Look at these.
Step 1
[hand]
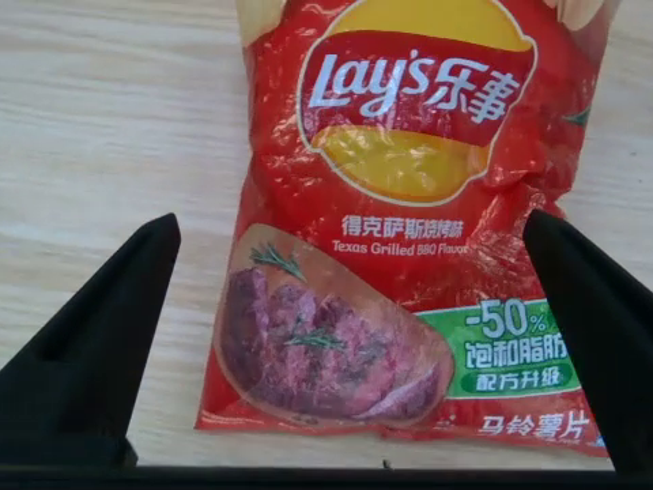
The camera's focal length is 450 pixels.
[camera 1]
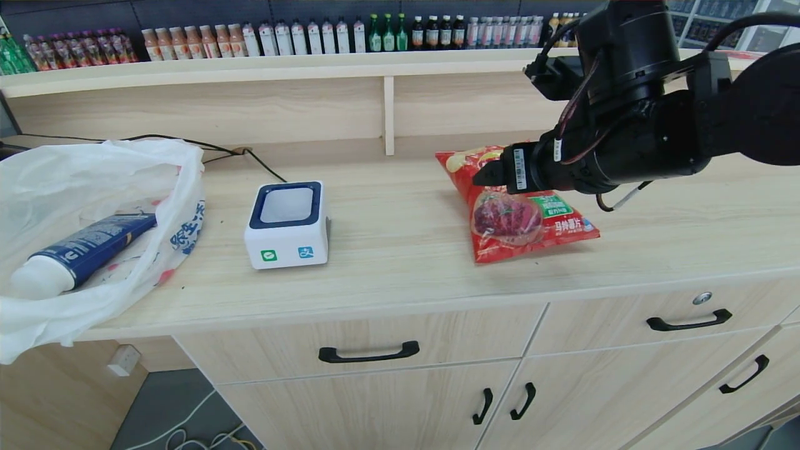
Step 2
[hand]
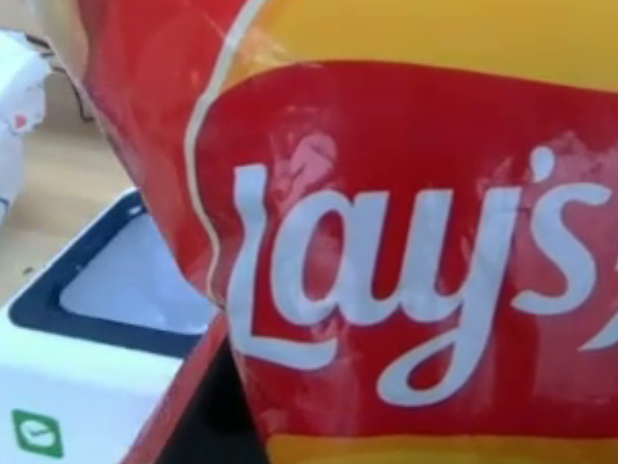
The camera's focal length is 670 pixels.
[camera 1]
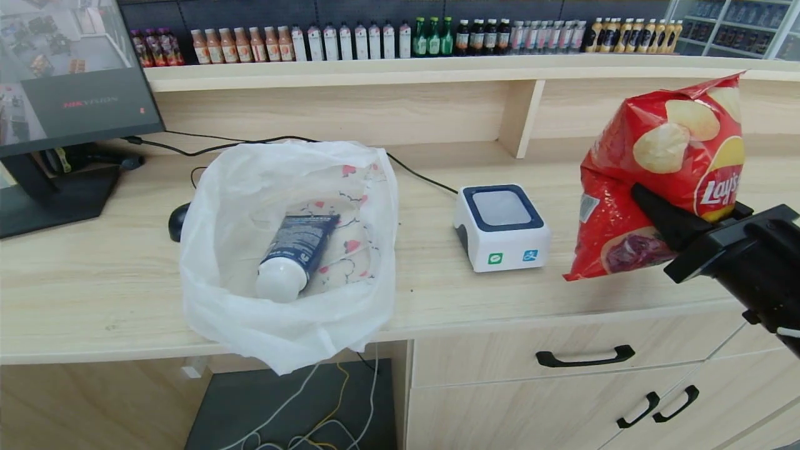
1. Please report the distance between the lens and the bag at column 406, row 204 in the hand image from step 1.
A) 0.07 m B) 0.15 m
B
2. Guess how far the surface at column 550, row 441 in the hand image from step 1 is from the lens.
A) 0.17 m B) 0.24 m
A
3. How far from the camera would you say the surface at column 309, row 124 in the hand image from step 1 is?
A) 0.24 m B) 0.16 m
B
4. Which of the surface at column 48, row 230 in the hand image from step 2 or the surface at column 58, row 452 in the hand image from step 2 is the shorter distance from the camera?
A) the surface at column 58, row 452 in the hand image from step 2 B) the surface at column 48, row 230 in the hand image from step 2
A
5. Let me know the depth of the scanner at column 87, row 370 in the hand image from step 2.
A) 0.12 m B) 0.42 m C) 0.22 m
C
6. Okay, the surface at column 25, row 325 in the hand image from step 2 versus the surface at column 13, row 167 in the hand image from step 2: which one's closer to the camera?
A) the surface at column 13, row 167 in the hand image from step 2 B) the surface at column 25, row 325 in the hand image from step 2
B
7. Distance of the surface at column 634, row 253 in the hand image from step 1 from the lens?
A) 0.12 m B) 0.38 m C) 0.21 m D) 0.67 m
C
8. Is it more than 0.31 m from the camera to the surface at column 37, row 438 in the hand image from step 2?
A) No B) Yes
A
